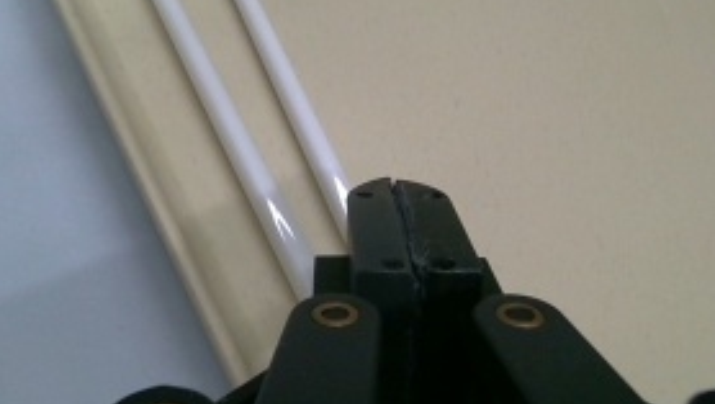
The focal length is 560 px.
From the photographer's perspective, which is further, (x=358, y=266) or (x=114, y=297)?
(x=114, y=297)

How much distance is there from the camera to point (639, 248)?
0.509ft

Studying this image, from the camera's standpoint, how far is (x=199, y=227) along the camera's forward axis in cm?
11.7

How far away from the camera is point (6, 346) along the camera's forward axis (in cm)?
9.9

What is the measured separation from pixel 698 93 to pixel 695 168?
1.20 inches

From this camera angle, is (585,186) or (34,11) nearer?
(34,11)

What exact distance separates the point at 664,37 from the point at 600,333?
0.372 ft

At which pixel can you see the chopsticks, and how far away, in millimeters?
(235, 153), 124 millimeters

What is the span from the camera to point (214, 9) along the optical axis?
0.454 ft

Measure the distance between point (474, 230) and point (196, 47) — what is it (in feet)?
0.26

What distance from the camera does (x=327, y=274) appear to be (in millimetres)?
86

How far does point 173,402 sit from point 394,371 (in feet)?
0.11

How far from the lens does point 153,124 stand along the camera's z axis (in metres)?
0.12

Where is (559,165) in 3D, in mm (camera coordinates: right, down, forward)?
(56, -10, 157)

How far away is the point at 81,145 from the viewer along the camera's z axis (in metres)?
0.12

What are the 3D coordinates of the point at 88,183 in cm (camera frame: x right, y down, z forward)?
(-5.6, -0.4, 11.5)

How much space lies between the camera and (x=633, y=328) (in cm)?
14.5

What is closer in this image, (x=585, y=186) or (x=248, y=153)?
(x=248, y=153)
